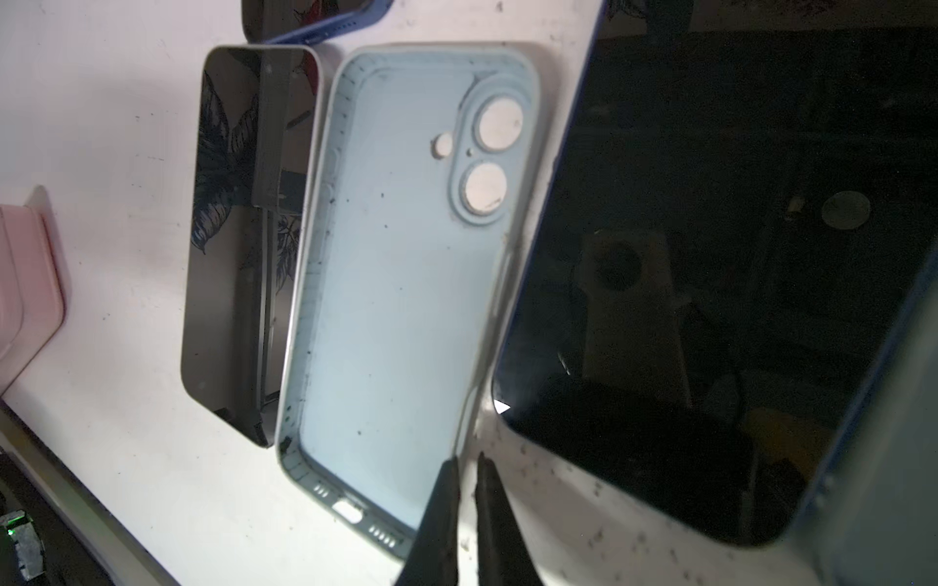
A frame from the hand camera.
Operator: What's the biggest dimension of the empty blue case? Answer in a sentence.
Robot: My estimate is 15.8 centimetres.
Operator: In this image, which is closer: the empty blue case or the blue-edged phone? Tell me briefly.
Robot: Going with the blue-edged phone.
